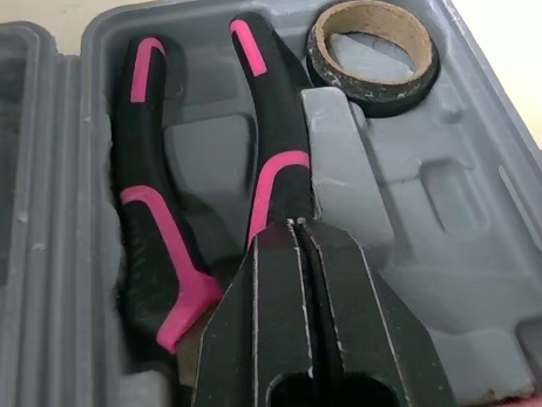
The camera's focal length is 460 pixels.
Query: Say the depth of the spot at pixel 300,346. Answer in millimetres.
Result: It's roughly 58 millimetres from the lens.
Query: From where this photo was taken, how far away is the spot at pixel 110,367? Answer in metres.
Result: It's roughly 0.095 metres from the lens.
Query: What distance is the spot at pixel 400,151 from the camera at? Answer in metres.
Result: The spot at pixel 400,151 sits about 0.142 metres away.
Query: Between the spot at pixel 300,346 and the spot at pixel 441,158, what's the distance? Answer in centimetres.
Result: Roughly 9.9 centimetres.
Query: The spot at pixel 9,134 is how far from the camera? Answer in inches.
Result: I'd say 5.7 inches.
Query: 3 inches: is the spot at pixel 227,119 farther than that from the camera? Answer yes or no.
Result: yes
